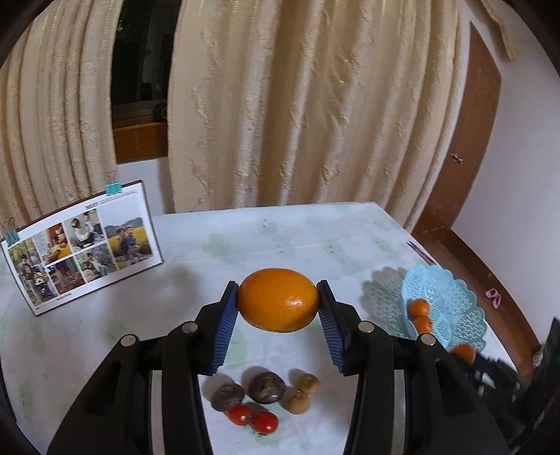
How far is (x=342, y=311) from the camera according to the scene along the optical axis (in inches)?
3.34

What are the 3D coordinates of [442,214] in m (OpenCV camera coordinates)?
(1.598, -0.158, 1.630)

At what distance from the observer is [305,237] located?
17.43 inches

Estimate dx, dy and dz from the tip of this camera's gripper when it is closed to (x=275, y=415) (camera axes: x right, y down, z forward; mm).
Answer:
(-1, 165, 38)

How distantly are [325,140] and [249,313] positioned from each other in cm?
65.6

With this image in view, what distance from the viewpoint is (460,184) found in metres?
1.453

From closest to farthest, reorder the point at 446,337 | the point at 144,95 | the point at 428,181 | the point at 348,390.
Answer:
the point at 348,390 < the point at 446,337 < the point at 144,95 < the point at 428,181

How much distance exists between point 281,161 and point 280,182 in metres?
0.066

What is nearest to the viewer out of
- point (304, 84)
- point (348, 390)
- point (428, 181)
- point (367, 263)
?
point (348, 390)

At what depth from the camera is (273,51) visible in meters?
0.469

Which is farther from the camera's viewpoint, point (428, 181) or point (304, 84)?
point (428, 181)

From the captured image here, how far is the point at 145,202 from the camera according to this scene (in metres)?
0.286

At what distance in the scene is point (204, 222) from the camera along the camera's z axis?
1.345ft

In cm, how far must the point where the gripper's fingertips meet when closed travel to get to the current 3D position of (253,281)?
2.7

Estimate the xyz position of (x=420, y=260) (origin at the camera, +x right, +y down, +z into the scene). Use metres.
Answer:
(0.347, 0.073, 0.437)

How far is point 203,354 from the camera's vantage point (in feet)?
0.202

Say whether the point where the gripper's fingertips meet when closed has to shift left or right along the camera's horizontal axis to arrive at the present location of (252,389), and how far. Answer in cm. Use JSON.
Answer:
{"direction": "left", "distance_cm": 2.7}

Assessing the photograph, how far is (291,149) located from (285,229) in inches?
10.43

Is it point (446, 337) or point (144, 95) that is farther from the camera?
point (144, 95)

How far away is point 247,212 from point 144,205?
0.218m

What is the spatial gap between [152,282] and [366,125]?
33.03 inches

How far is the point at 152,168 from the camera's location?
0.587 meters

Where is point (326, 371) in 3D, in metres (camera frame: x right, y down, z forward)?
(0.062, 0.182, 0.229)

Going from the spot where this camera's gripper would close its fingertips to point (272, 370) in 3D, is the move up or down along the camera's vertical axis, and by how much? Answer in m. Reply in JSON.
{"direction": "down", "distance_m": 0.138}

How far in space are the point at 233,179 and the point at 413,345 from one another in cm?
59.0

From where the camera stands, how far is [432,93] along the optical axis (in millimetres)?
608

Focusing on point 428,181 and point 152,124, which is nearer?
point 152,124
